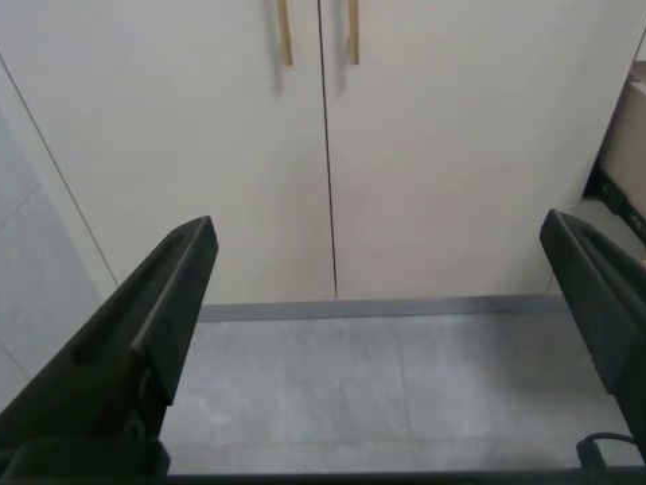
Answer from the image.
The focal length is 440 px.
Question: Determine whether the point at (567, 24) is positioned at a distance of less than 24 cm from the camera. True or false?
Answer: False

Question: Kindly provide the distance between the point at (567, 24) and the point at (265, 177). A rough figure will do.
Answer: I get 46 cm.

Question: The point at (413, 295) or the point at (536, 49): which one is nearer the camera?
Answer: The point at (536, 49).

Question: Less than 50 cm between the lens and the point at (265, 177)? True or false?
Answer: False

Question: Depth estimate for the point at (552, 329), please. A rough figure will do.
Answer: 91 cm from the camera.

Question: please estimate depth for the point at (0, 251)
A rough figure will do.
Answer: Its depth is about 60 cm.

